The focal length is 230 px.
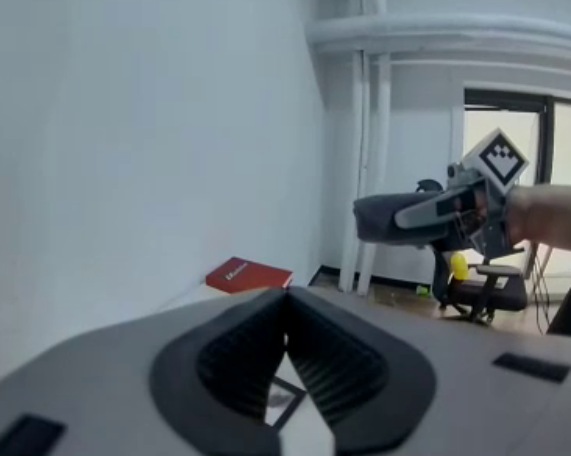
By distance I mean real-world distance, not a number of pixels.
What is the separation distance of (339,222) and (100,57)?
1946 millimetres

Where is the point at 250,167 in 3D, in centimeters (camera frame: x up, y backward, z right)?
(24.8, -94.8, -14.8)

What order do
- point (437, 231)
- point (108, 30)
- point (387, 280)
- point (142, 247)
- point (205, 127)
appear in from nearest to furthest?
1. point (437, 231)
2. point (108, 30)
3. point (142, 247)
4. point (205, 127)
5. point (387, 280)

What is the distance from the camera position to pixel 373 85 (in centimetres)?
148.6

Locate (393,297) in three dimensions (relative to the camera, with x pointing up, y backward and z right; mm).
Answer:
(-617, -1935, 913)

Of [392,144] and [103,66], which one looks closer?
[103,66]

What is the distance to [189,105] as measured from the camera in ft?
1.951

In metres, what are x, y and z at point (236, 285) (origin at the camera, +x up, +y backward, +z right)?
(-0.185, -0.756, -0.156)

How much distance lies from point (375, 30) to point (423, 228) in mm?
1486

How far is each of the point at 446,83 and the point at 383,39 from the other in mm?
666

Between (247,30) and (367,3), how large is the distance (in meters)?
1.147

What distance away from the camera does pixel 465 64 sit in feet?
4.152

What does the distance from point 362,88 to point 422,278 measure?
5.515ft

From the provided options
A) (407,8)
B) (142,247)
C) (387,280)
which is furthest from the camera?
(387,280)

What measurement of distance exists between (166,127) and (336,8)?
5.774ft

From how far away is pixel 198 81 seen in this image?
0.598 metres

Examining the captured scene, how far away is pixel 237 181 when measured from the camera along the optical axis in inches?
35.00

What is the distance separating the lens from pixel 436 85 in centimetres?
141.2

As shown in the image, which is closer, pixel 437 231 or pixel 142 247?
pixel 437 231

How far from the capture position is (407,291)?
1993 millimetres

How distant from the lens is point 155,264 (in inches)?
24.26

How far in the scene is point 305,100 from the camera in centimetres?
133.5

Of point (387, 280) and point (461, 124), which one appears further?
point (387, 280)
